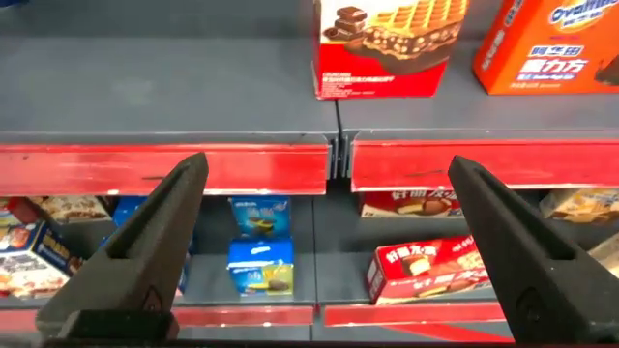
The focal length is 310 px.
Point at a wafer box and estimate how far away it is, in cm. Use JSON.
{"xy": [385, 40], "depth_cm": 22.7}
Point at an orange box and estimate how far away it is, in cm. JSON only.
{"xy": [548, 51], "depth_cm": 23.7}
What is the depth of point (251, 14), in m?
0.357
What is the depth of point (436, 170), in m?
0.245
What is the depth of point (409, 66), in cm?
24.3
